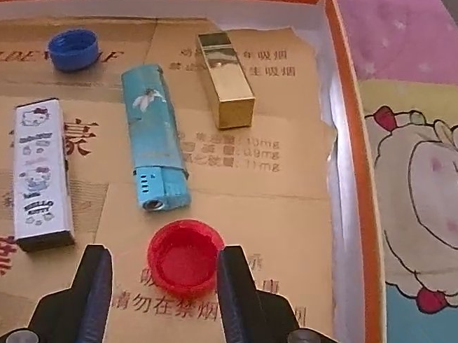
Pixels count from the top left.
1. Compared with the gold box near (223,79), is the teal lighter further right or left in the photo?
Left.
2. Could you work out how the teal lighter near (153,136) must move to reach the red cap near (184,249), in terms of the camera's left/right, up/down and forward/back? Answer in millimeters. No need to be exact.
Right: 13 millimetres, down: 46 millimetres and back: 27 millimetres.
3. Is the width of the teal lighter smaller than 40 millimetres? (yes/no)
Yes.
4. vertically in the picture, does the gold box near (223,79) go down or up to reach the teal lighter?
Down.
